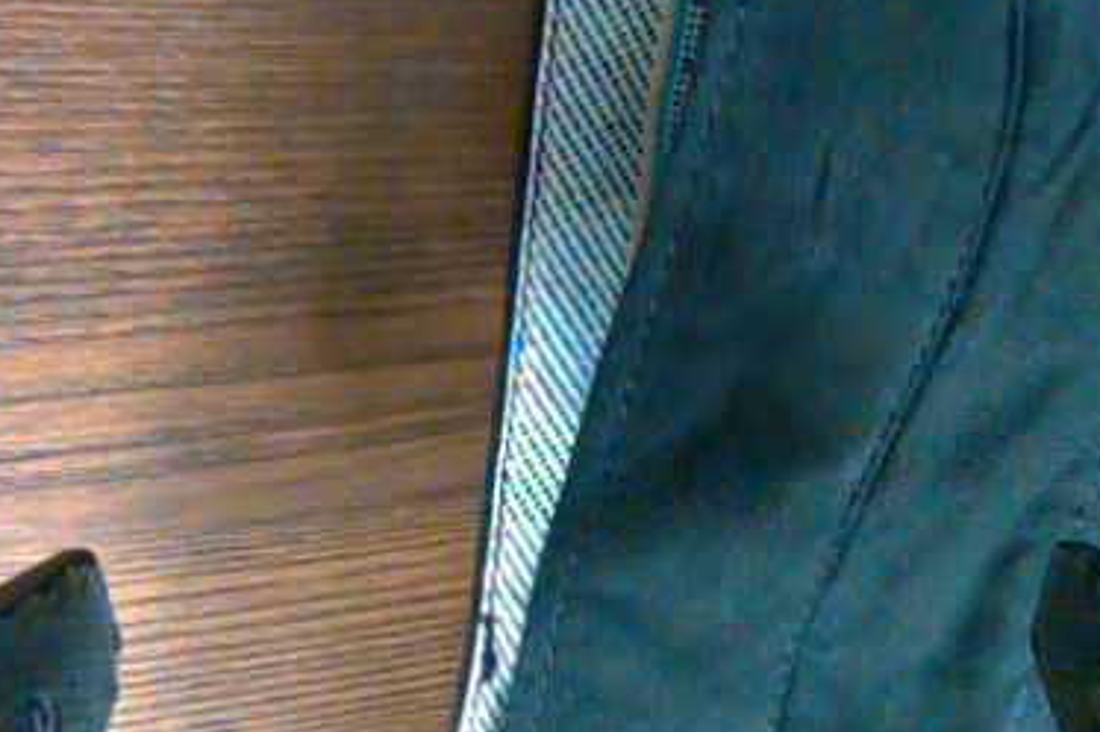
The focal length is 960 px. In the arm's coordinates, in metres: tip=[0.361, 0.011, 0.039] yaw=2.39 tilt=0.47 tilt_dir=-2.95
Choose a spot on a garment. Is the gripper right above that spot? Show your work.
Garment: at (1072, 277)
Going straight down, the gripper lands at: (474, 451)
Offset right in the image ≈ 0.114 m
Offset up in the image ≈ 0.026 m
Image right, in the arm's axes = (cos(yaw), sin(yaw)) = (cos(2.39), sin(2.39)) = (-0.731, 0.683)
Image up, in the arm's axes = (-sin(yaw), cos(yaw)) = (-0.683, -0.731)
Move = offset right × image right + offset up × image up = 0.114 × (-0.731, 0.683) + 0.026 × (-0.683, -0.731) = (-0.101, 0.059) m
Target = tip + move = (0.361, 0.011) + (-0.101, 0.059) = (0.260, 0.070) m
Distance to move = √((-0.101)² + 0.059²) = 0.117 m
Lined up (within 0.02 m)? 0.117 ≥ 0.02, so no
